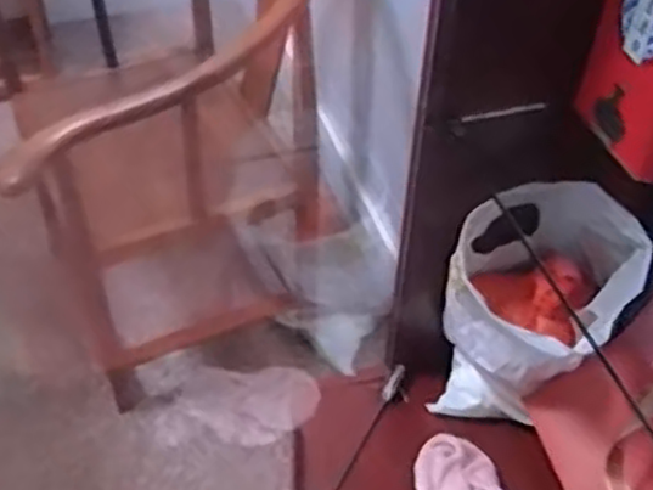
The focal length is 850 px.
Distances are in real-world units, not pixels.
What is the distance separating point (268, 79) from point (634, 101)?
3.144ft

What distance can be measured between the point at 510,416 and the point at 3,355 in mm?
1131

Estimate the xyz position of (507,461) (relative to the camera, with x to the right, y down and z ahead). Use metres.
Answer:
(0.182, 0.218, 0.857)

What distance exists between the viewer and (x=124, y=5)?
2520mm

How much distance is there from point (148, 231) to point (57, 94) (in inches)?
16.62

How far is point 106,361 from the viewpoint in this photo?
1.61m

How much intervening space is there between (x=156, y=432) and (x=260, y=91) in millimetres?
640

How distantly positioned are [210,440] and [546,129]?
934 mm

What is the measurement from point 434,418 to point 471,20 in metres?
0.40

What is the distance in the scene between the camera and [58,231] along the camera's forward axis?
5.711 ft

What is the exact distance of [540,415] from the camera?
33.57 inches

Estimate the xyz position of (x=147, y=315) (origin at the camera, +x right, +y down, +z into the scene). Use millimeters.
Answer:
(-375, 148, 1767)

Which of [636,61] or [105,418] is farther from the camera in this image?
[105,418]

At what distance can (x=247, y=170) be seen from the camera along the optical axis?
4.820 ft

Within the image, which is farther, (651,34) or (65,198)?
(65,198)

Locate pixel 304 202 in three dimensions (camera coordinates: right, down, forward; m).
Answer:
(-0.037, -0.070, 1.415)

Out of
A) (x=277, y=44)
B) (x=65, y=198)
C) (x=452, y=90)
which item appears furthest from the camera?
(x=65, y=198)

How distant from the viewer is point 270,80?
1534mm

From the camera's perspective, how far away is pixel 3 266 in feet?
5.74

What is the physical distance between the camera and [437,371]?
93.4 cm

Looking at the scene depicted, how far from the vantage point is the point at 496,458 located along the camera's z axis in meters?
0.86

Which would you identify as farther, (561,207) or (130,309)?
(130,309)

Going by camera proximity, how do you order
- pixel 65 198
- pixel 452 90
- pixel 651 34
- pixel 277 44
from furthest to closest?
pixel 65 198
pixel 277 44
pixel 452 90
pixel 651 34
